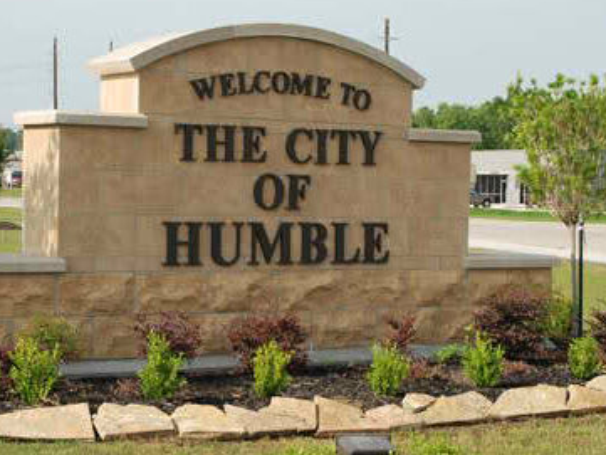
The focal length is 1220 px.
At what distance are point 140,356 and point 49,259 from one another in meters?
1.25

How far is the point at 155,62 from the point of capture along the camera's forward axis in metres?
11.4

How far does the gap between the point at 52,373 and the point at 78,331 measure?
4.50 feet

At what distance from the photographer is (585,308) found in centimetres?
1857

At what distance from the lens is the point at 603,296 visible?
2107cm

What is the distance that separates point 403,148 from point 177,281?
9.37ft

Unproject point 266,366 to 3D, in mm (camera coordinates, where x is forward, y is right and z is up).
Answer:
(10121, -306, -1157)

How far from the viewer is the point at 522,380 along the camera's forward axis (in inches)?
444

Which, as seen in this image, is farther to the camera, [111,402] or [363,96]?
[363,96]

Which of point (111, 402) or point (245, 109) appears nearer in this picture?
point (111, 402)

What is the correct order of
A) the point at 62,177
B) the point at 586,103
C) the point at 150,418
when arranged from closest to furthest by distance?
1. the point at 150,418
2. the point at 62,177
3. the point at 586,103

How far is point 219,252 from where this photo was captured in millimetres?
11730

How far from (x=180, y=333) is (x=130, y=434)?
74.4 inches

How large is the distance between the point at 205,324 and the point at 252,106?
85.0 inches

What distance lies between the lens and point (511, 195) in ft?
252

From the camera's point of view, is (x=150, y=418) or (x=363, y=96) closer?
(x=150, y=418)

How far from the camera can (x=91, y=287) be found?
11122mm

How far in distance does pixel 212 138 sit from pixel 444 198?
8.97ft

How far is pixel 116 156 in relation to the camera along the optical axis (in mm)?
11213

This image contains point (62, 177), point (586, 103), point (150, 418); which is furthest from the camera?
point (586, 103)

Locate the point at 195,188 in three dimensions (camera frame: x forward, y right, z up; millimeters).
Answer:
(11630, -1024, 368)

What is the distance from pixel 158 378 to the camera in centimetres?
981

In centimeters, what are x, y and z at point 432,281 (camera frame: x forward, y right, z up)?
(1282, 135, -56)
